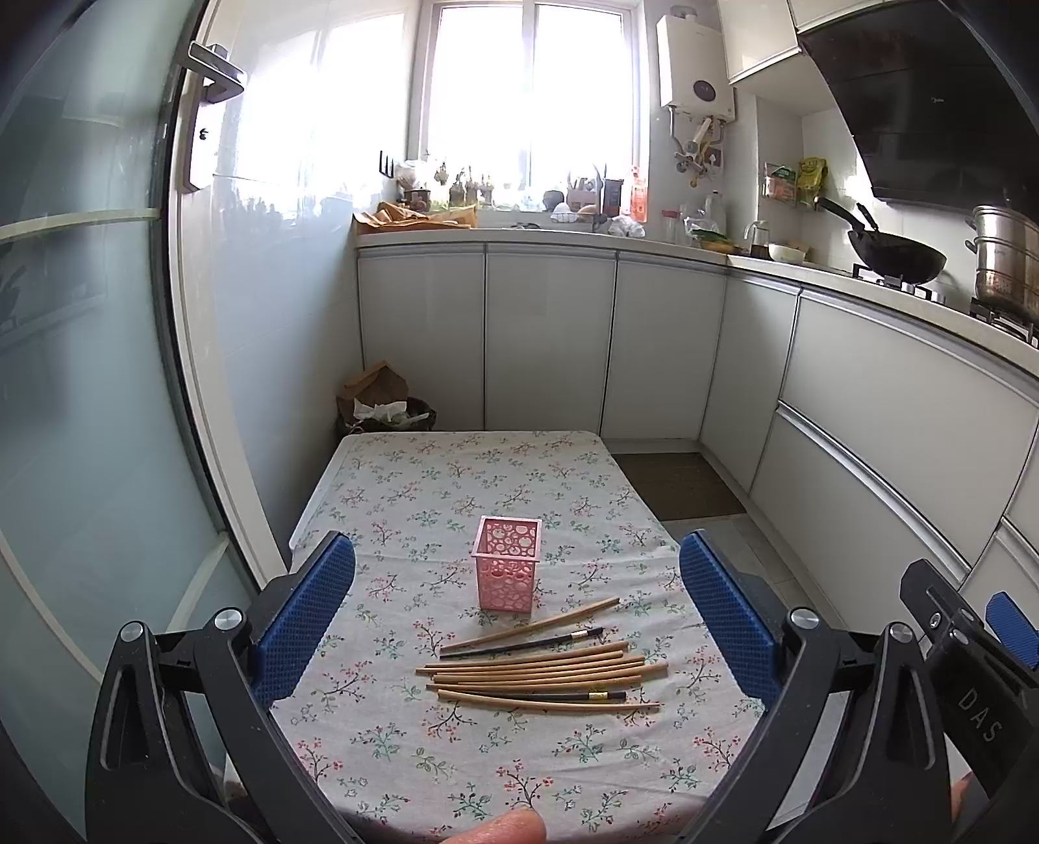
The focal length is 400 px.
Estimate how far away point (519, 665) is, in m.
0.37
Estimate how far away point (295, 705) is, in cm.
27.9
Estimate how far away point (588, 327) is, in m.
1.19
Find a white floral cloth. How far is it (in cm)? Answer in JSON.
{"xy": [409, 546], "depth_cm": 53.2}
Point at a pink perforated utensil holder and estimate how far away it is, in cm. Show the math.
Position in the image: (510, 578)
Endpoints: (475, 562), (535, 566)
Size in pixels = sqrt((535 - 475)^2 + (566 - 562)^2) = 60 px
Physical size ≈ 6.4 cm
Distance = focal length * physical size / size in pixels = 400 * 6.4 / 60 = 42.7 cm
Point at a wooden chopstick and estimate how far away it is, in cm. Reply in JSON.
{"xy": [611, 602], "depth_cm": 44.8}
